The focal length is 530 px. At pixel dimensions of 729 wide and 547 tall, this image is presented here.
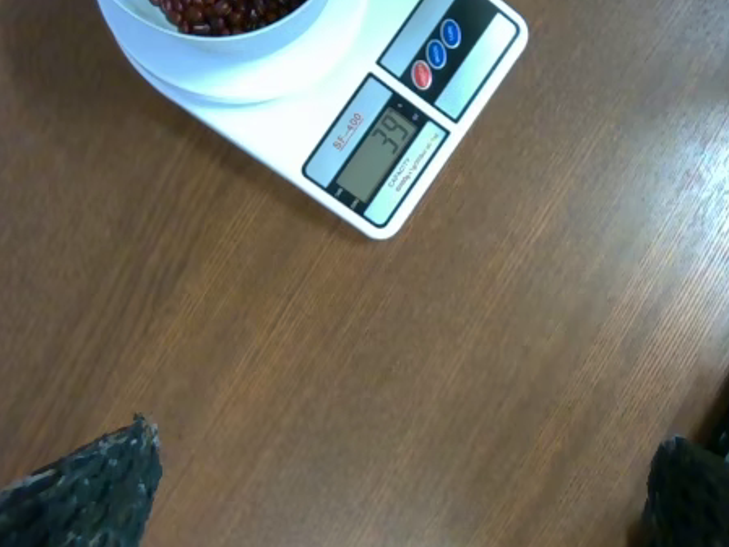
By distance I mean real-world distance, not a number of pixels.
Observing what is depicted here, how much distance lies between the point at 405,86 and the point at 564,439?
0.22 m

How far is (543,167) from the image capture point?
0.31m

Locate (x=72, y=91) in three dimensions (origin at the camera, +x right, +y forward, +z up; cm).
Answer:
(-16.9, 32.1, 10.6)

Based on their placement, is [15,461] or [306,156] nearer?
[306,156]

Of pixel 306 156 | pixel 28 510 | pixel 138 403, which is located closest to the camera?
pixel 28 510

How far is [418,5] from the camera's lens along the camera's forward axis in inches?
11.42

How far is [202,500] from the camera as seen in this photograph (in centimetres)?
31.2

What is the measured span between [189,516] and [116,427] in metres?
0.07

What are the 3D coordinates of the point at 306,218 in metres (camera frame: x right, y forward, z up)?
(-0.033, 0.313, 0.032)

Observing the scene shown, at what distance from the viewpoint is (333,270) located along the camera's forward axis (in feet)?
1.02

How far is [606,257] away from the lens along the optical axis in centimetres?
30.4

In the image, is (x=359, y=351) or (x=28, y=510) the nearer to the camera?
(x=28, y=510)

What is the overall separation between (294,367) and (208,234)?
0.301ft

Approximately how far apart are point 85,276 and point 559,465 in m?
0.30

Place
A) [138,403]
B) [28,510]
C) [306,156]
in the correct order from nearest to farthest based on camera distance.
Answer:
[28,510] < [306,156] < [138,403]

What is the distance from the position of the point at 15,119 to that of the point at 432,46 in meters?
0.24

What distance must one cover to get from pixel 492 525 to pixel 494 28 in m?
0.29

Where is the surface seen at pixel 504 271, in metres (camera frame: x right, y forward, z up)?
(0.083, 0.306, 0.001)

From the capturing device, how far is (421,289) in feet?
1.01

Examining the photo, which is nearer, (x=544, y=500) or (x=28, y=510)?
(x=28, y=510)

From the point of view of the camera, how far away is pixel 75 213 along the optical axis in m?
0.32

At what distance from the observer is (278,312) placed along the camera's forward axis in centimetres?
31.2

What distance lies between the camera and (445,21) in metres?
0.29
